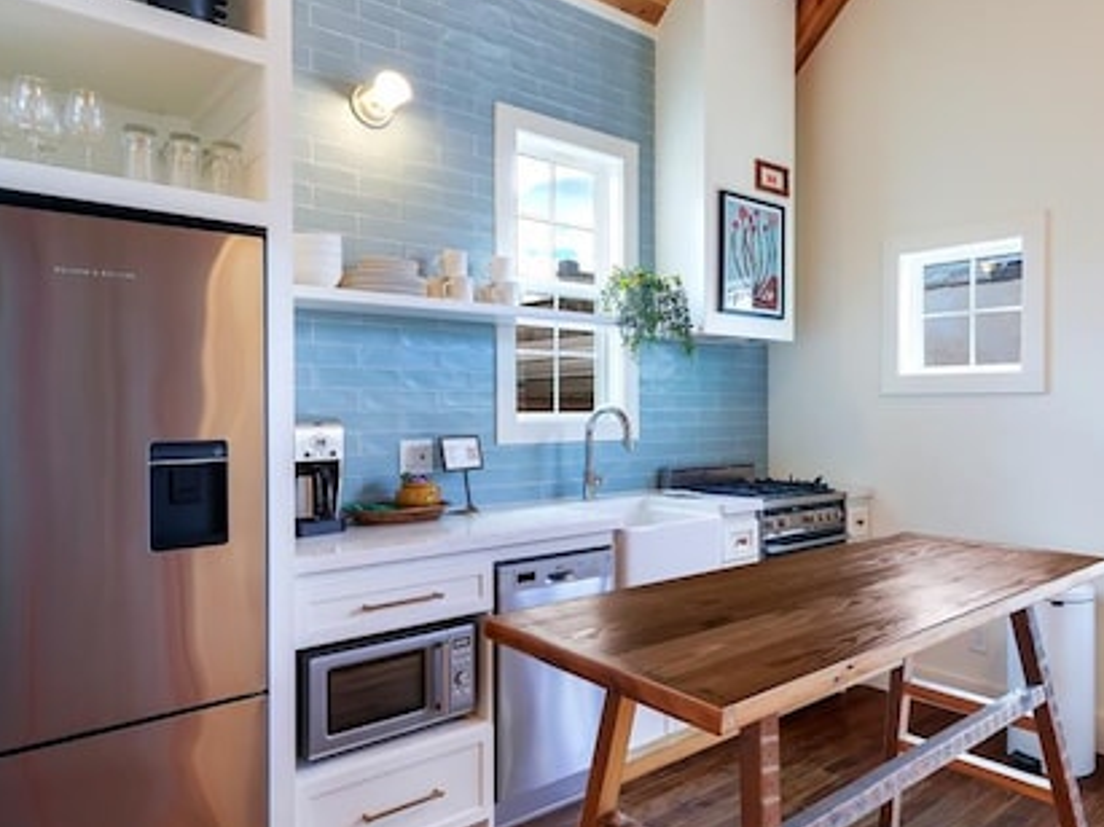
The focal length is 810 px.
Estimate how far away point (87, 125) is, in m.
1.933
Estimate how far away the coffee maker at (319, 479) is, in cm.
262.9
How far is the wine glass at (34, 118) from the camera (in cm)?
185.0
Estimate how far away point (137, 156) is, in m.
2.004
